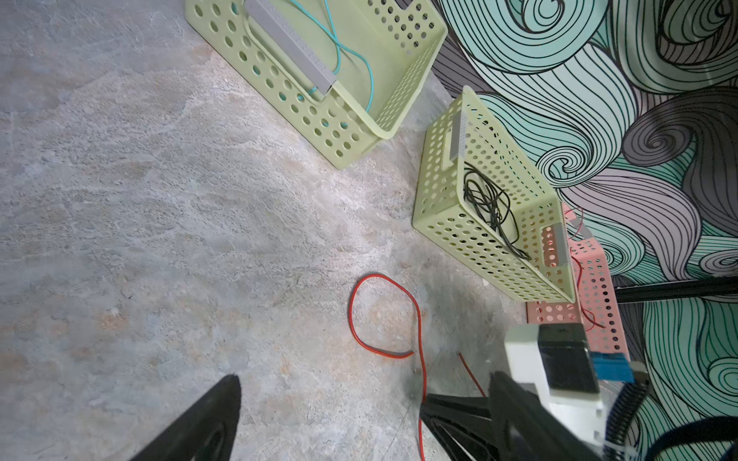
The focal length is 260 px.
The axial distance from the jaws to the pale green rectangular basket seen at column 444, row 218 is 8.7 inches.
From the hand's current position, the pale green rectangular basket seen at column 444, row 218 is to the right.
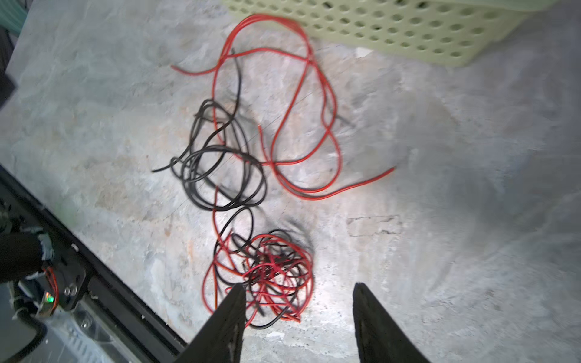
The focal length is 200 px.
The axial distance from the jaws to the pale green rectangular basket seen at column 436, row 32 is 5.7 inches.
From the hand's current position, the pale green rectangular basket is to the right.
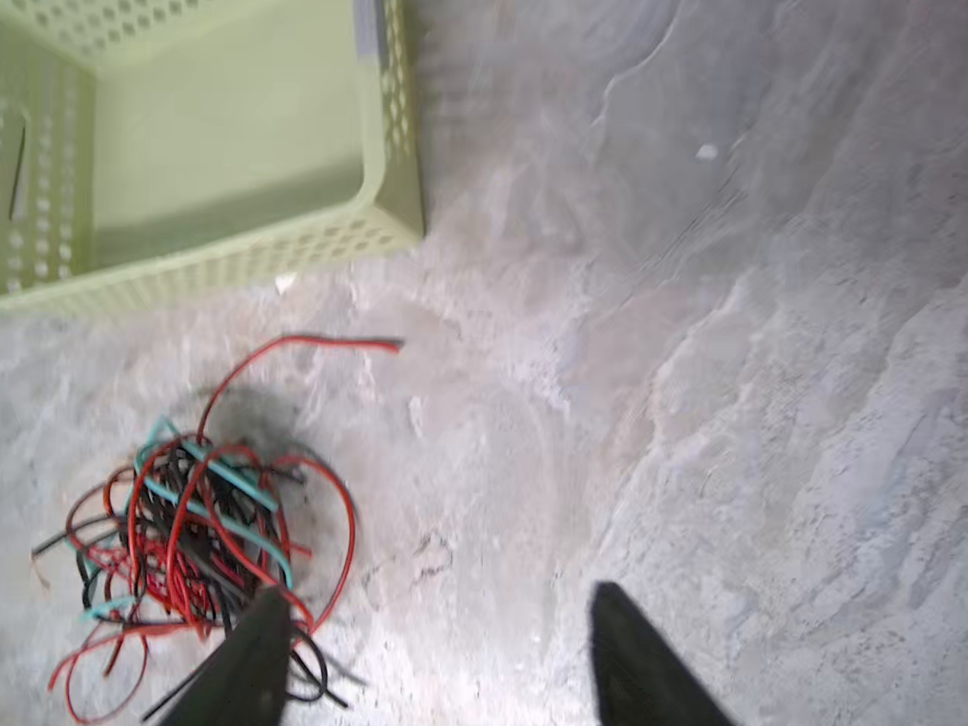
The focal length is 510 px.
The axial distance from the jaws to the pale green rectangular basket seen at column 187, row 142 is 12.7 inches.
From the hand's current position, the pale green rectangular basket seen at column 187, row 142 is to the left.
